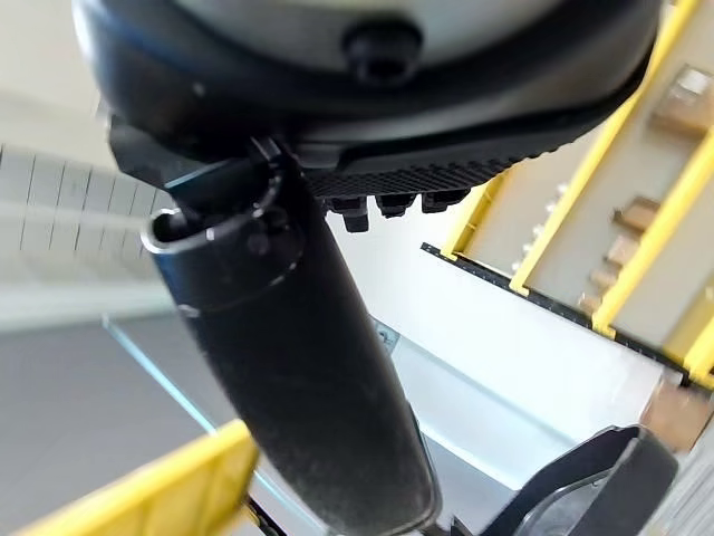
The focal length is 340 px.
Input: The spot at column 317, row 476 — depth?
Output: 7.5 cm.
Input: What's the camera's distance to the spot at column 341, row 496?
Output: 7.8 cm.
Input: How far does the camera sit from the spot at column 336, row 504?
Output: 7.9 cm.
